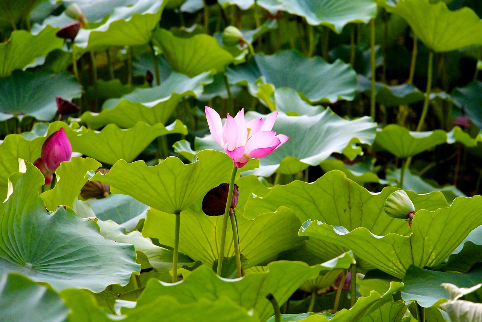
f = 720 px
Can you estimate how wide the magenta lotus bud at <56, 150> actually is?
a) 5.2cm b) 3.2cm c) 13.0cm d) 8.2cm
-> d)
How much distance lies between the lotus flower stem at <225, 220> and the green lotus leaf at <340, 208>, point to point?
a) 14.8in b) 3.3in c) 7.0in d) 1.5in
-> a)
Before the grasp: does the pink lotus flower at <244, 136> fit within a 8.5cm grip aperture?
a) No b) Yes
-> a)
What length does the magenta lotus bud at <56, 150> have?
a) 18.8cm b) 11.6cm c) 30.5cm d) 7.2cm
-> b)
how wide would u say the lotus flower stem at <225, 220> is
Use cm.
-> 0.9cm
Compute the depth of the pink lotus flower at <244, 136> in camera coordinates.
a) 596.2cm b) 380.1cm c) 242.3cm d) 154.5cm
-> d)
